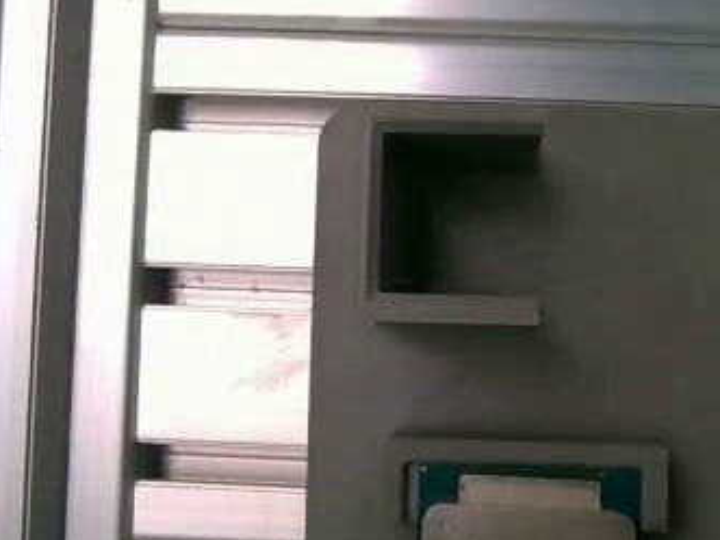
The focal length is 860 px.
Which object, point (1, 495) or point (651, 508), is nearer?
point (651, 508)

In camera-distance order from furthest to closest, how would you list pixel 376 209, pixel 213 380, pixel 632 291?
pixel 213 380 → pixel 632 291 → pixel 376 209

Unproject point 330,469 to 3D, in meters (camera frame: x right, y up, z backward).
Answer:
(-0.006, -0.043, -0.187)

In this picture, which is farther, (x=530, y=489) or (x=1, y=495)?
(x=1, y=495)

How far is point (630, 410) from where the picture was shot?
178 millimetres

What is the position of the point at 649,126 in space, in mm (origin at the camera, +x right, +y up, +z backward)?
(63, 31, -182)

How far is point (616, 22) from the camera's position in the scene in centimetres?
19.0

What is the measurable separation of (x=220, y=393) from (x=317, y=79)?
7.5cm

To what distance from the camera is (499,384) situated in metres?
0.18

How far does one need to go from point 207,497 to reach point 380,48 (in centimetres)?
10.9

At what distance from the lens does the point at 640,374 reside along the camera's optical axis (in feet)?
0.58

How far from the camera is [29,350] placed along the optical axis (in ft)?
0.68

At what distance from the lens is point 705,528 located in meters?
0.17

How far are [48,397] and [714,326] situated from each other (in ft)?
0.49

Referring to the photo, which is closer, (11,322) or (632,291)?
(632,291)

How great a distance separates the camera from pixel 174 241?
0.20 metres

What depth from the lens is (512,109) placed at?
185 mm

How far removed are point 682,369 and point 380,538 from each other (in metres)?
0.07

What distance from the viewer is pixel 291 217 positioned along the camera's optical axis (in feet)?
0.65

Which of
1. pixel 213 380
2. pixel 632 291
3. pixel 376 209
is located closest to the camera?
pixel 376 209

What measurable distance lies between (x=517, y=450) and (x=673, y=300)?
0.05 meters

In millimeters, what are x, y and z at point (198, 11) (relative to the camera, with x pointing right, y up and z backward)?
(-37, 60, -206)
